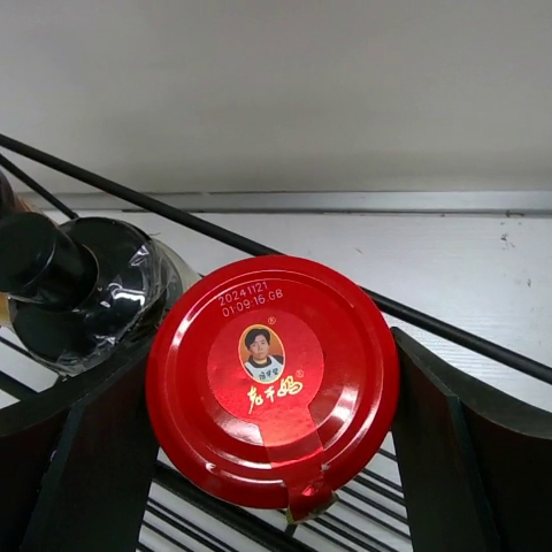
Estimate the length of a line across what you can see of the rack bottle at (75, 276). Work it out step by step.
Real span ≈ 5.4 cm
Opposite edges: (11, 316), (145, 234)
Span in the image = √((145 - 11)² + (316 - 234)²) = 157 px
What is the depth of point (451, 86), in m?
0.313
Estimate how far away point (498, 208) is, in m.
0.428
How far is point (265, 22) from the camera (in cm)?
27.1
